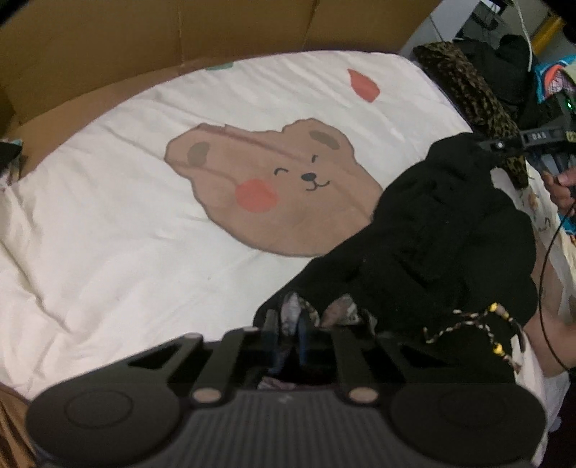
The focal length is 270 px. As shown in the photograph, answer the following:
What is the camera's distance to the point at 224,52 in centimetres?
32.5

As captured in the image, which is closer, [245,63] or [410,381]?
[410,381]

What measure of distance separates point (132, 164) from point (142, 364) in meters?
0.220

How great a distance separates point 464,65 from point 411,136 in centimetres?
30.6

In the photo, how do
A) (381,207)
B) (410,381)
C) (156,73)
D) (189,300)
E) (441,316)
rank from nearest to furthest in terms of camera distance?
(410,381)
(441,316)
(189,300)
(381,207)
(156,73)

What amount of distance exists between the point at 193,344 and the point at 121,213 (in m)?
0.179

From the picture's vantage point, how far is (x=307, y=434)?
0.145 ft

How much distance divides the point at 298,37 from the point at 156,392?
493 millimetres

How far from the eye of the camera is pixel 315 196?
25.2 centimetres

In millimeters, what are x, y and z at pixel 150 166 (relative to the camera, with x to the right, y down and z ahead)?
(-133, -82, 222)

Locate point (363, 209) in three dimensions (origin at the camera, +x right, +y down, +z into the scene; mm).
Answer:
(78, -43, 260)

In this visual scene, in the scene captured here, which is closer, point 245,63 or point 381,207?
point 381,207

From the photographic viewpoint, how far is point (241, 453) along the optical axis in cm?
3.8

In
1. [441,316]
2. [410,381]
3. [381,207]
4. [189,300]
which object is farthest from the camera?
[381,207]

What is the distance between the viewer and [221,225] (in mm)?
222

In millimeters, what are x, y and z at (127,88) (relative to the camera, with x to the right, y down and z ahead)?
(-237, -240, 280)

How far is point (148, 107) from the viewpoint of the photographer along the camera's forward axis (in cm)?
24.4

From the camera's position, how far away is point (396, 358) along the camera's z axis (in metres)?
0.073

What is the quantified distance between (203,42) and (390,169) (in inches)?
13.21

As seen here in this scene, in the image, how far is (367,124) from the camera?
31.3 cm

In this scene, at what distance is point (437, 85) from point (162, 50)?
0.507 meters

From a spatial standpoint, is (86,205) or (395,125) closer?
(86,205)

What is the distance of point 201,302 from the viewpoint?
0.198 metres
